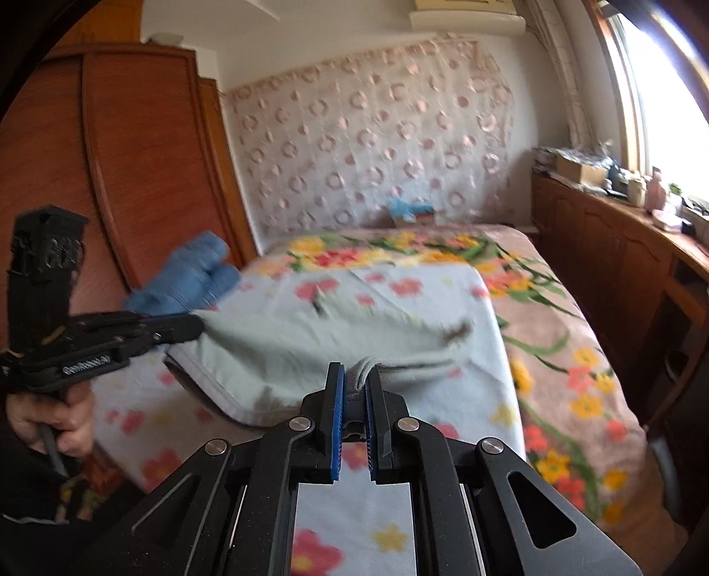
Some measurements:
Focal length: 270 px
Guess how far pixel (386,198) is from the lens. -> Depth: 2.00m.
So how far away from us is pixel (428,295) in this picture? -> Depth: 0.43m.
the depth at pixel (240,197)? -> Looks like 2.18m.
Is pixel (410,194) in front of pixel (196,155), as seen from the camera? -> no
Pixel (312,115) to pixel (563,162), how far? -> They're about 1.78m apart.
